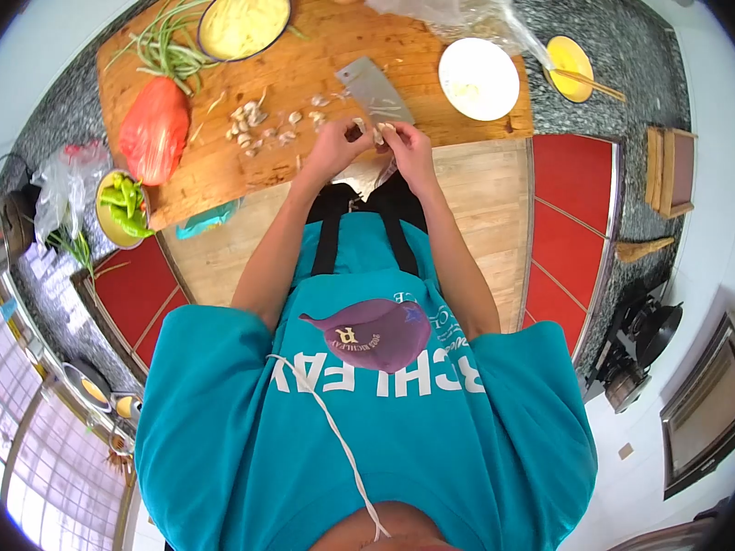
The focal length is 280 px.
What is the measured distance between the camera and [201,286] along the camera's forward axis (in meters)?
1.47

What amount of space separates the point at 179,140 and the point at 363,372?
1.666 ft

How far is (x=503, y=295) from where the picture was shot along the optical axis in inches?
63.63

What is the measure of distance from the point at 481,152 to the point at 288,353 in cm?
132.8

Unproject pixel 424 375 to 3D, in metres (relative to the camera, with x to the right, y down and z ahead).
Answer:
(0.052, 0.093, 0.247)

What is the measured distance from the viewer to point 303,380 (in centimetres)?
22.9

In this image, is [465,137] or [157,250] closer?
[465,137]

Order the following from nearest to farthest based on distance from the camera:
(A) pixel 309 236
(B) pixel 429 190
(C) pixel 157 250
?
(B) pixel 429 190 → (A) pixel 309 236 → (C) pixel 157 250

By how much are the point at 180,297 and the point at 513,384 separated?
64.09 inches

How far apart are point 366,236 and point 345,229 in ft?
0.12

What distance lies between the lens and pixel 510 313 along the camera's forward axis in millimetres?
1669

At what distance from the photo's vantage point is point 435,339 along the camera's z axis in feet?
0.89

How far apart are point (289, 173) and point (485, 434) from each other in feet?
1.76

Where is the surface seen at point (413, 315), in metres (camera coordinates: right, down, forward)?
(0.049, 0.043, 0.298)

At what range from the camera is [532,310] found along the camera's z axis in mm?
1576

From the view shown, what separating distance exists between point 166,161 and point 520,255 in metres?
1.70

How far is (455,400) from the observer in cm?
22.6

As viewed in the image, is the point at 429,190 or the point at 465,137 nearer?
the point at 429,190

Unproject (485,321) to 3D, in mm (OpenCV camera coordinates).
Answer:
(171, 68, 381)

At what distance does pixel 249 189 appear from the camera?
20.79 inches

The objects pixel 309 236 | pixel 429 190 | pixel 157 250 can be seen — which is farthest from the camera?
pixel 157 250

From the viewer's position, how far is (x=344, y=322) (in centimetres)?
30.7
